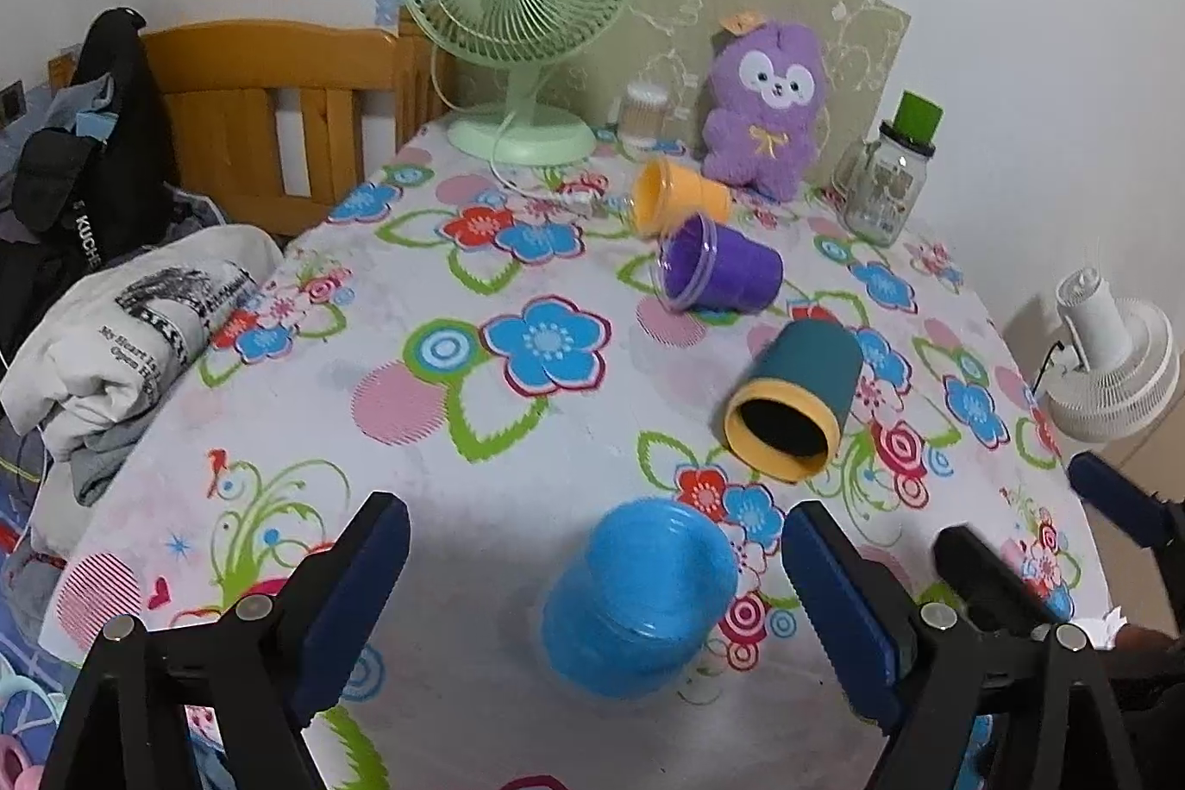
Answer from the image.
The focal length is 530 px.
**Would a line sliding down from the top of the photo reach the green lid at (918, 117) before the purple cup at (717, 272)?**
Yes.

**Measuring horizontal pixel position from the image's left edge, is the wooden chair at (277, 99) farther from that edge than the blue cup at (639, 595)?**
No.

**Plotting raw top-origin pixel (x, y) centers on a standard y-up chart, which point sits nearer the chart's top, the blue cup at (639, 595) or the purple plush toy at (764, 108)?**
The blue cup.

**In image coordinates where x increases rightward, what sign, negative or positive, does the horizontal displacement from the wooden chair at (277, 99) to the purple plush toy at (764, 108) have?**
Positive.

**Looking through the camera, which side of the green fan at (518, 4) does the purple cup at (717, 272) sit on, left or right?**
Right.

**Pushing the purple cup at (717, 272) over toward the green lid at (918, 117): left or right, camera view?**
Right.

